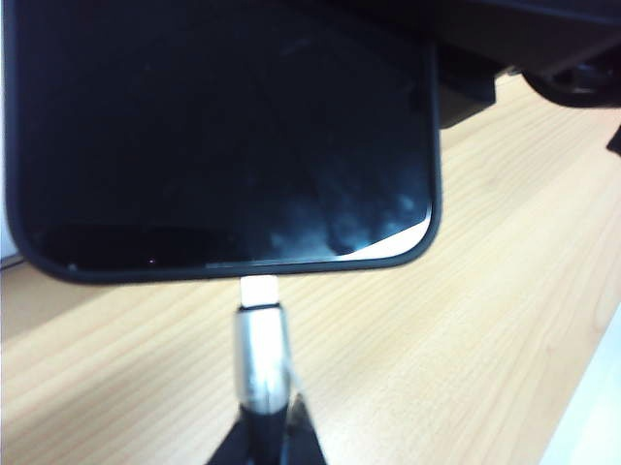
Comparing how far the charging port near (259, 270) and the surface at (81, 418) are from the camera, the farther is the surface at (81, 418).
